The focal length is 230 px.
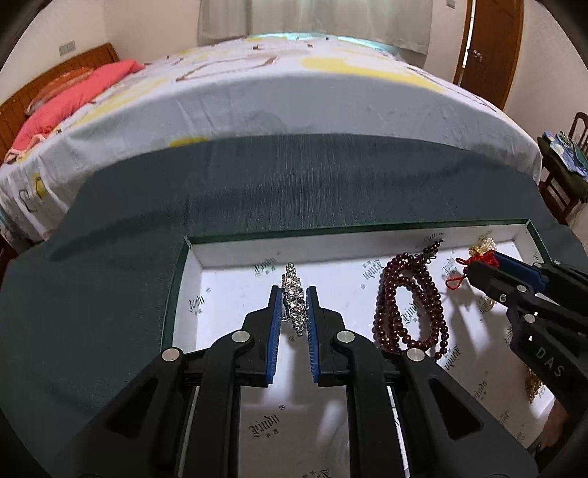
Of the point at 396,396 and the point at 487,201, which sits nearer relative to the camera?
the point at 396,396

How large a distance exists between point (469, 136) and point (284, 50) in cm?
54.4

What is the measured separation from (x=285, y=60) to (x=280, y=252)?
42.2cm

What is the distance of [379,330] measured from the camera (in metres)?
0.124

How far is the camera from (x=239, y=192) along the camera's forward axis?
8.81 inches

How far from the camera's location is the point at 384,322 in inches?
5.02

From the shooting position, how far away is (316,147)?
0.899 feet

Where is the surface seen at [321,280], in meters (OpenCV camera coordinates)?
(0.018, 0.029, 0.150)

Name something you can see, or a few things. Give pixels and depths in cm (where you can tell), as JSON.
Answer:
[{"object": "white-lined tray", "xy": [235, 254], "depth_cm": 14.5}, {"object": "silver rhinestone bracelet", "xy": [294, 303]}]

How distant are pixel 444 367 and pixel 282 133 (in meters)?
0.334

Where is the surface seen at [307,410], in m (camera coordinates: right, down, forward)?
(0.008, 0.098, 0.100)

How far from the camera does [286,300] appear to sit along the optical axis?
4.91 inches

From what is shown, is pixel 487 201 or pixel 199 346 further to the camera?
pixel 487 201

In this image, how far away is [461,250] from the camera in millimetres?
161

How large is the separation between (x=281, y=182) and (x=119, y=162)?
0.311 m

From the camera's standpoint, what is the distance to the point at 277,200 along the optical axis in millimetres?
216

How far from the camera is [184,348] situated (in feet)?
0.356

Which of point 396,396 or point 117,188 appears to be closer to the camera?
point 396,396
